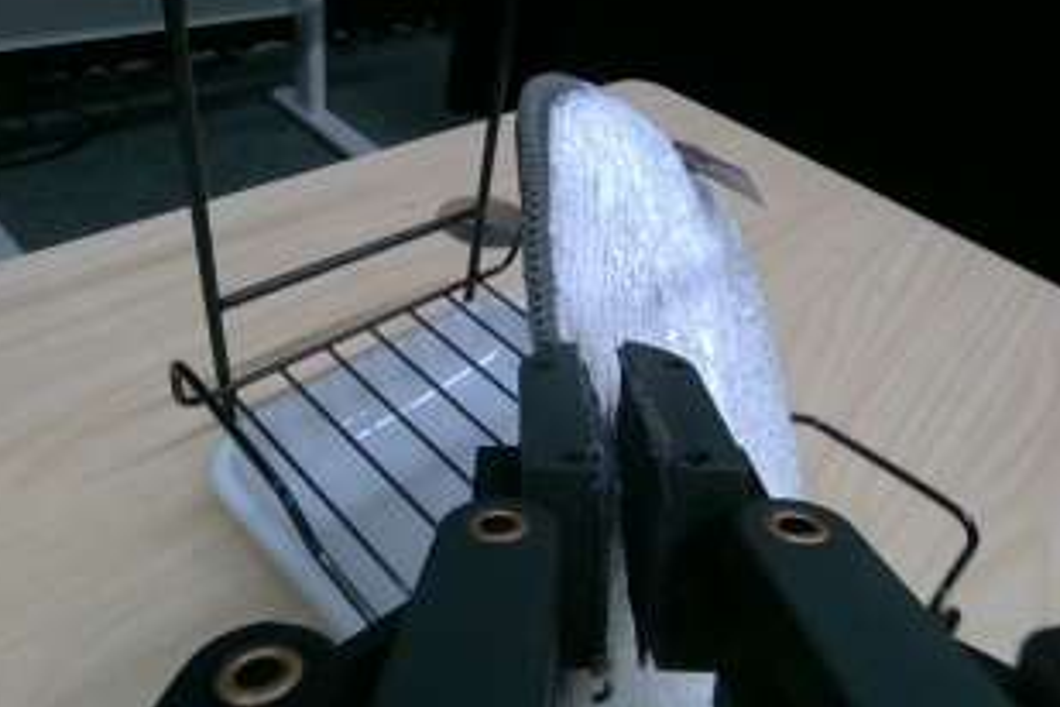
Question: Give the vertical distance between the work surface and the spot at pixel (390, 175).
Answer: approximately 0.0 inches

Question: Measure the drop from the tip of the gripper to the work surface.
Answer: approximately 5.2 inches

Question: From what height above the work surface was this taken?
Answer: approximately 8.3 inches

